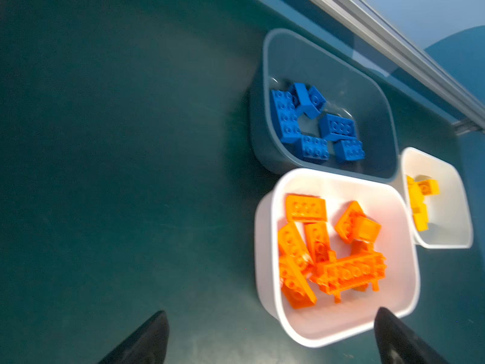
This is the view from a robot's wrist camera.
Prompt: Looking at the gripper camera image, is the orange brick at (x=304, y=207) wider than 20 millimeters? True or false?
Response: True

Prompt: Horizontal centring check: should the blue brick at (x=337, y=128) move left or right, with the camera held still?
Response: left

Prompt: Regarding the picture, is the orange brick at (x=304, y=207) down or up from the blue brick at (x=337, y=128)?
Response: down

